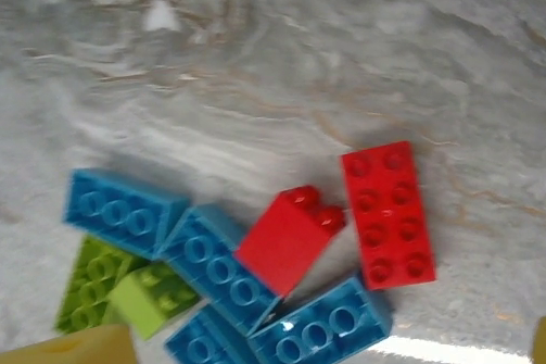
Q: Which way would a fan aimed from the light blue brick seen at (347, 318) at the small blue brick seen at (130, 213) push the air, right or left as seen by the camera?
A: left
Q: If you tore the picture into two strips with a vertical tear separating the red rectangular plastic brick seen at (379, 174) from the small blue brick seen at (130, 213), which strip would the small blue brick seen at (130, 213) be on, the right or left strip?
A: left
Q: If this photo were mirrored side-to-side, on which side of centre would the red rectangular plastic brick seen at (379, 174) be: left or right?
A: left
